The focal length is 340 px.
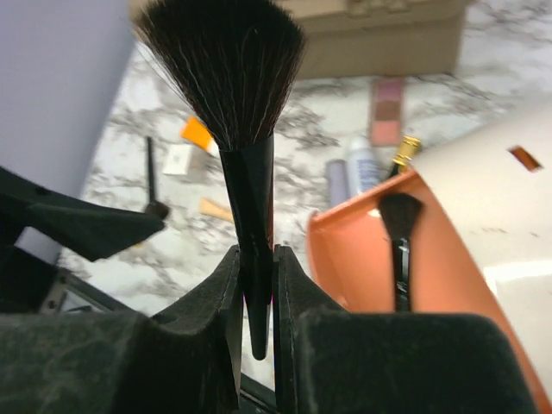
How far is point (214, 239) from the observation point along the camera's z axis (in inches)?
22.94

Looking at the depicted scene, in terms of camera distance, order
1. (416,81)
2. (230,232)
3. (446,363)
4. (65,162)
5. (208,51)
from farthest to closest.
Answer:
1. (65,162)
2. (230,232)
3. (416,81)
4. (208,51)
5. (446,363)

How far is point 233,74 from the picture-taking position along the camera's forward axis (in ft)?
0.198

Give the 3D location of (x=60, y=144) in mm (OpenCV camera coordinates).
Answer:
(-483, -144, 741)

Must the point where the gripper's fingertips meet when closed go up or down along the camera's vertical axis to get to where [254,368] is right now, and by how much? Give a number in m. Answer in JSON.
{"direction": "down", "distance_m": 0.221}

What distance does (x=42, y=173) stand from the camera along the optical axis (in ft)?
2.375

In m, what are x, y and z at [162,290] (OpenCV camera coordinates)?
(-0.210, 0.146, 0.610)

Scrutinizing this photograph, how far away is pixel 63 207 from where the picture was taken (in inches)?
8.64

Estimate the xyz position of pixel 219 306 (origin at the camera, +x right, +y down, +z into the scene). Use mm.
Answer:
(-14, 24, 82)

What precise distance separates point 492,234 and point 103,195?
2.414 feet

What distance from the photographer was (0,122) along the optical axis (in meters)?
0.639

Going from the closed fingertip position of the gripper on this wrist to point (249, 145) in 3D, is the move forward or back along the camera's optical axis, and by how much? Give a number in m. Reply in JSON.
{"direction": "back", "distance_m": 0.070}

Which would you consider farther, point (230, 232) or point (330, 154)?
point (230, 232)

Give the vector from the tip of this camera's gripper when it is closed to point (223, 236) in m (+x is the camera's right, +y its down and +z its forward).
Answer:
(-0.087, 0.027, 0.427)

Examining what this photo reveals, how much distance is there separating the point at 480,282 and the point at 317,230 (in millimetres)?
135

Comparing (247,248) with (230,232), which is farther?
(230,232)

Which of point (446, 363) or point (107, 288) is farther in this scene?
point (107, 288)

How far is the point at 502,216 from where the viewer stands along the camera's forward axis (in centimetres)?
19.6

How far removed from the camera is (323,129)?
0.536m

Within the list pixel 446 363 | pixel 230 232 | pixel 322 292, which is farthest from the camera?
pixel 230 232

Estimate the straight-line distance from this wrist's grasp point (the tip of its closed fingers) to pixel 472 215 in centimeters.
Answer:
13.6

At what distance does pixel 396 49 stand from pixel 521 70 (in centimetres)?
16.6

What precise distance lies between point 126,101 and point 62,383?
2.741 feet

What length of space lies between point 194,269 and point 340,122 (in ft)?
1.136

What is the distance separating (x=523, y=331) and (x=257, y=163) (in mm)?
185

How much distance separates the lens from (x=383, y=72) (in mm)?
490

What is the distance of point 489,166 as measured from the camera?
0.214 m
